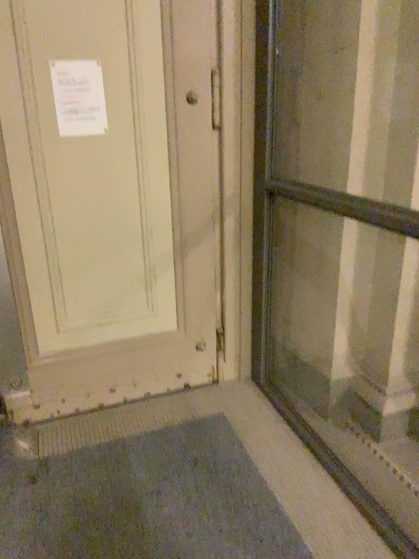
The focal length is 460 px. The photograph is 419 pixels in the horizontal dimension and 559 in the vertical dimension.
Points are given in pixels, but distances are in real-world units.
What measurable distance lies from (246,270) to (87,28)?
134 centimetres

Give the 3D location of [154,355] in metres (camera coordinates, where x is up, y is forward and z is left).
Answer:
(-0.44, 2.48, 0.29)

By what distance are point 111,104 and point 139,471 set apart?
1.60 m

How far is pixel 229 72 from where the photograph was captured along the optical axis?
2160mm

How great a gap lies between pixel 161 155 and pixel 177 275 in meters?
0.60

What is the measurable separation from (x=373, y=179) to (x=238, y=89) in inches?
29.6

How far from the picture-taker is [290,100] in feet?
7.37

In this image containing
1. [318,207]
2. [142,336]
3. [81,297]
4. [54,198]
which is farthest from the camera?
[142,336]

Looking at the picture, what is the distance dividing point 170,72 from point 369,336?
1.53 m

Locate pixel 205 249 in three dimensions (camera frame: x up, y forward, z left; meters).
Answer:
(0.13, 2.40, 0.02)

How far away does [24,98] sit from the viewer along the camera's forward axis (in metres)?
1.91

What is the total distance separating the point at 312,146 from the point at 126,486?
1705 millimetres

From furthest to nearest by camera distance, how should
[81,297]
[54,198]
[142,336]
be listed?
[142,336] > [81,297] > [54,198]

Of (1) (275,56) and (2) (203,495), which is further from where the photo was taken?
(1) (275,56)

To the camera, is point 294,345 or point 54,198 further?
point 294,345

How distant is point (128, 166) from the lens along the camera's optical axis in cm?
214

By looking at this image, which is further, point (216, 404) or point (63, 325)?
point (216, 404)

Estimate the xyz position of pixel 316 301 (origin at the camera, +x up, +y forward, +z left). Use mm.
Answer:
(-140, 2312, -538)

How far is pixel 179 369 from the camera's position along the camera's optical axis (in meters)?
2.55

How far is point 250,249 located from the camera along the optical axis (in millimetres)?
2436

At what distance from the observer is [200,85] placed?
213 centimetres

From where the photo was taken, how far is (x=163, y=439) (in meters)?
2.21

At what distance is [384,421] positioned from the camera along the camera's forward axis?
2.18 metres
